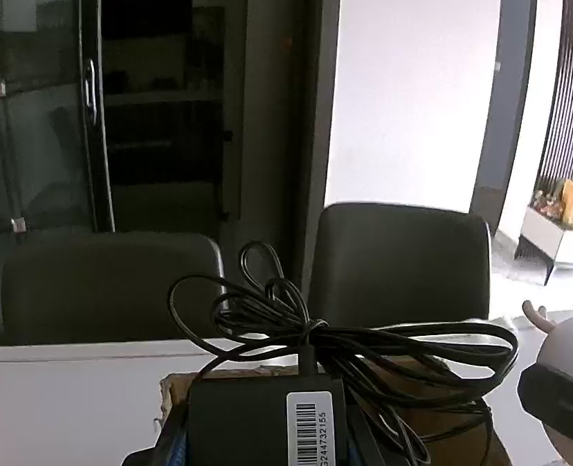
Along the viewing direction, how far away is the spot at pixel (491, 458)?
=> The depth is 9.9in.
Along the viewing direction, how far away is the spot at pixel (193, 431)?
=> The depth is 3.8in.
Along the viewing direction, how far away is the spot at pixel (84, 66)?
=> The depth is 46.5in.
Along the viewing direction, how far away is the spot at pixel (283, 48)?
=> The depth is 55.9in.
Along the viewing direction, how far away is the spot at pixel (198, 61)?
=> The depth is 59.1in.
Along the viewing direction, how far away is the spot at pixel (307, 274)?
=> The depth is 59.5in.
